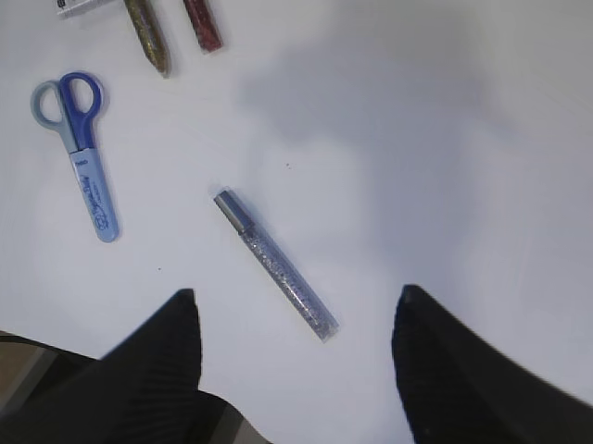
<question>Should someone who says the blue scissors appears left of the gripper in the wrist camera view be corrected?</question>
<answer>no</answer>
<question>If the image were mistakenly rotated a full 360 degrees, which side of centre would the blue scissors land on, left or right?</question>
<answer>left</answer>
